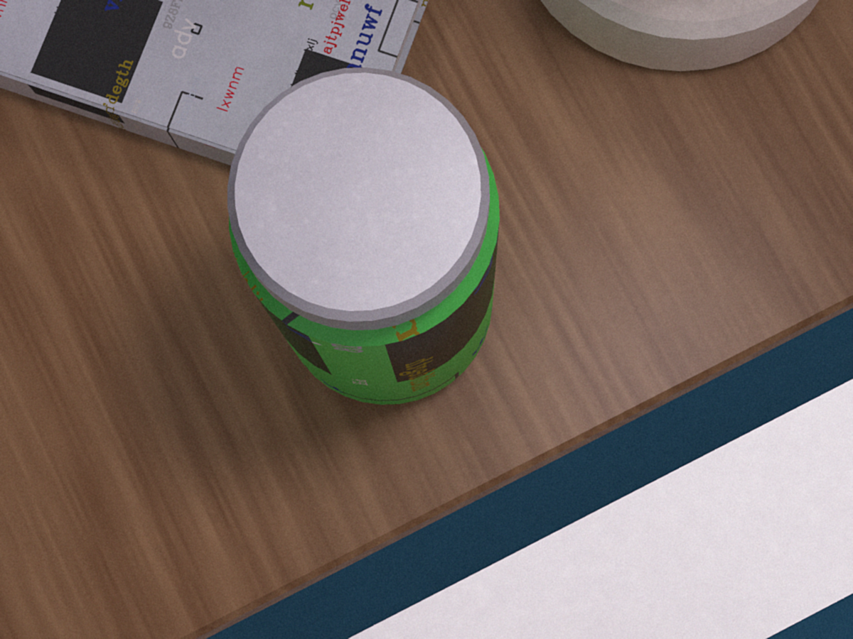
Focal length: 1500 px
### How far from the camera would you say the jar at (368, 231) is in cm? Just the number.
33.3

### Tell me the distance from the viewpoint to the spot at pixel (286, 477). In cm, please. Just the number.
45.5

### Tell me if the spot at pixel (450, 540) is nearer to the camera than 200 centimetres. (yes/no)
Yes.

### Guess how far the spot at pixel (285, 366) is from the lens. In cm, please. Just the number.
46.2

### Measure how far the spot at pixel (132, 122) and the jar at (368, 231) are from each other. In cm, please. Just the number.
15.8

